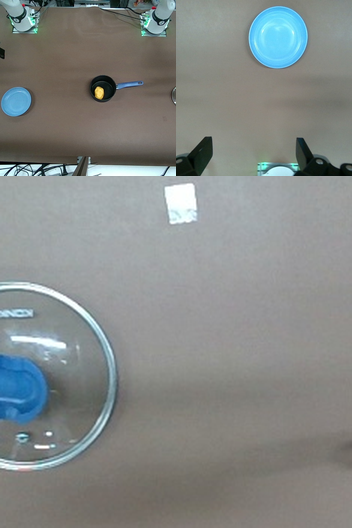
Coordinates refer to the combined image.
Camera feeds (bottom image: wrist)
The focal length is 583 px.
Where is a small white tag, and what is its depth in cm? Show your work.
Position in the image: (180, 203)
Edges: (178, 184), (184, 222)
Size in pixels = √((184 − 178)² + (222 − 184)²) = 38 px
Physical size ≈ 3.2 cm
Depth = focal length × physical size ÷ size in pixels = 583 × 3.2 ÷ 38 = 49.1 cm
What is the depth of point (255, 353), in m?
0.529
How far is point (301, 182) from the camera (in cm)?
50.0
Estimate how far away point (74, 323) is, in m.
0.510
